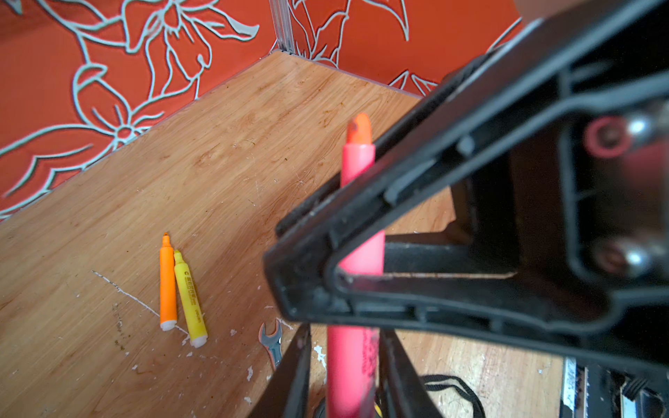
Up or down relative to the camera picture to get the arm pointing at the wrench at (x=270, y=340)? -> down
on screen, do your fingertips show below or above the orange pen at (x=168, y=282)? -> below
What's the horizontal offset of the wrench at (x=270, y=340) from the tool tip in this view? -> 2.9 inches left
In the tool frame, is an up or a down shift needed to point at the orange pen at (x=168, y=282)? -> down
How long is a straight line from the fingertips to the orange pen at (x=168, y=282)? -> 11.2 inches
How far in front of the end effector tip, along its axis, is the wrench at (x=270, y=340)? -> 4.2 inches
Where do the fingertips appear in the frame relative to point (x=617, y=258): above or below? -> below
